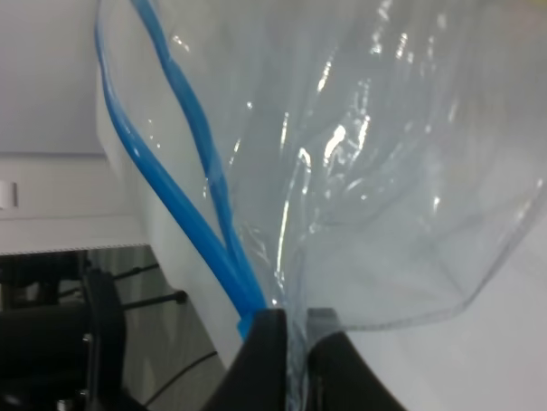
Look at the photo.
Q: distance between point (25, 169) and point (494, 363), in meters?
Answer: 1.001 m
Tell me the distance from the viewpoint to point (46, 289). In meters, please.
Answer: 2.122 m
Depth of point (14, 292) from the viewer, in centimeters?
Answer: 212.6 cm
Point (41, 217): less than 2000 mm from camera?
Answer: Yes
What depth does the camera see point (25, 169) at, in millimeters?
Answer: 977 mm
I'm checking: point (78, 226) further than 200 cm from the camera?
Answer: No
